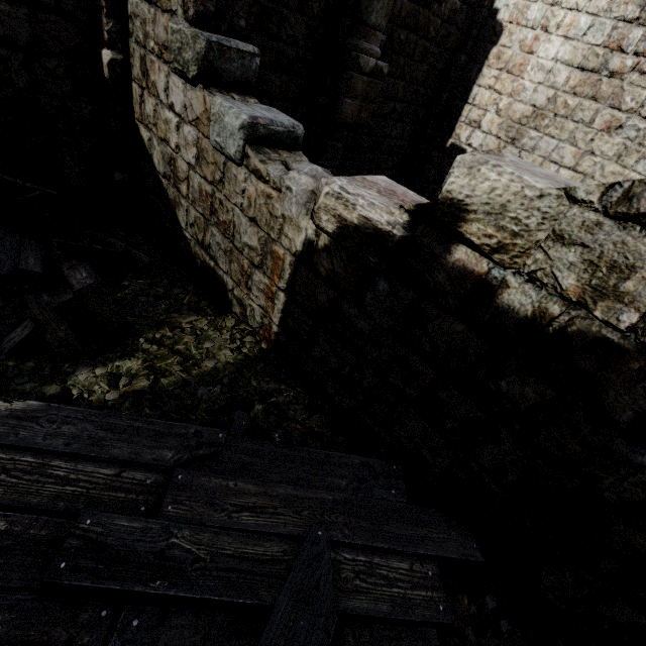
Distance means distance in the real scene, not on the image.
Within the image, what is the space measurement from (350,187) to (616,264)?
1.81 meters

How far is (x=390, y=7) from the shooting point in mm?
6520

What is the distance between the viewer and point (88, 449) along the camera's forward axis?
2453 mm

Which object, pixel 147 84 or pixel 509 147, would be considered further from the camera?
pixel 509 147

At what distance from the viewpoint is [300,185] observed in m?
3.01

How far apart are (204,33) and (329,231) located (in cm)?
269

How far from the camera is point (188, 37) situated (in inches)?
136

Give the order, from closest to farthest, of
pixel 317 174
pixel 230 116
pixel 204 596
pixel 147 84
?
pixel 204 596 < pixel 317 174 < pixel 230 116 < pixel 147 84

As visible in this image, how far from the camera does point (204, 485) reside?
2457 mm

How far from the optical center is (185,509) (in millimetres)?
2285

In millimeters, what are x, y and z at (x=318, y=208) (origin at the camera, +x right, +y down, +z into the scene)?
(-40, -1012, 2854)

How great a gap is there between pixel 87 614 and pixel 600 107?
12.3 meters

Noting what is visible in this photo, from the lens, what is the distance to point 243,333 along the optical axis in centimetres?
427

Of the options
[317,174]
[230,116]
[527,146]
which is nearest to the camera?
[317,174]

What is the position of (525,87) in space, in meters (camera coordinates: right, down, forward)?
(5.52, -6.42, 8.80)

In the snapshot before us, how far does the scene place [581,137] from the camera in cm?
830

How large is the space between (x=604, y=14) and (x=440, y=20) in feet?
12.0

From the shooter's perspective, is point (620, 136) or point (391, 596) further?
point (620, 136)

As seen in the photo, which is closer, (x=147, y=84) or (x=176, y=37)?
(x=176, y=37)

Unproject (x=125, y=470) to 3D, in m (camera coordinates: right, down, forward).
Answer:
(-1.49, 1.11, 2.43)

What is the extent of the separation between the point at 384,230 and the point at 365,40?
6.61 m

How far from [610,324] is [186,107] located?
15.5 feet

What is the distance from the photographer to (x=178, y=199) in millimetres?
4746
